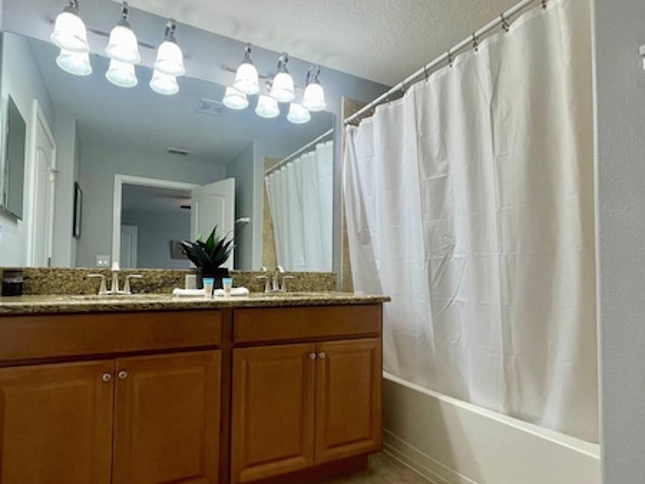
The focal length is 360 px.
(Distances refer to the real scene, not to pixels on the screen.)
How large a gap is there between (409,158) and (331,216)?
67 centimetres

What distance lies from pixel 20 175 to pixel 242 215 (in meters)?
1.02

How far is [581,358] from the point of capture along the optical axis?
1.25 m

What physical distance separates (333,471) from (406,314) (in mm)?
845

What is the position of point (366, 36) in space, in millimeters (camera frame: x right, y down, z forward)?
(237, -1134, 2113)

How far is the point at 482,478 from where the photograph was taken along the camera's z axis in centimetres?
143

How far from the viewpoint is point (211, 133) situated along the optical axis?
207 cm

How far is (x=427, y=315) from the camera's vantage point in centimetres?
182

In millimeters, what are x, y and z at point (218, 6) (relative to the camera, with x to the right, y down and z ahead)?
(-522, -1164, 1870)

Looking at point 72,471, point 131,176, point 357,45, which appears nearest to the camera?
point 72,471

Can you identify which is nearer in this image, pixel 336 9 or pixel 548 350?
pixel 548 350

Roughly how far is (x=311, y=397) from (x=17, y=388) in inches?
39.3

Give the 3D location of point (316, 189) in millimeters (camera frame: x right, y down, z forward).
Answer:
(-48, -329, 2385)

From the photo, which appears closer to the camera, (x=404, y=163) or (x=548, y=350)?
(x=548, y=350)

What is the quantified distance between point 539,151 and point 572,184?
0.18 m

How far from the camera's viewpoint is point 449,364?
67.3 inches

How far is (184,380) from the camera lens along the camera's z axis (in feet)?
4.07

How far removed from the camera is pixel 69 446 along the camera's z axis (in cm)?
105

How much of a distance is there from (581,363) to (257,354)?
114 centimetres

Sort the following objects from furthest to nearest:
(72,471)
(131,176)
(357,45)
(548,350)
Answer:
(357,45) > (131,176) > (548,350) > (72,471)

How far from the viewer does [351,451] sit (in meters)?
1.56

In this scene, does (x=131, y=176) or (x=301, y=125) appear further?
(x=301, y=125)

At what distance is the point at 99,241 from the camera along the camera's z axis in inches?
67.9
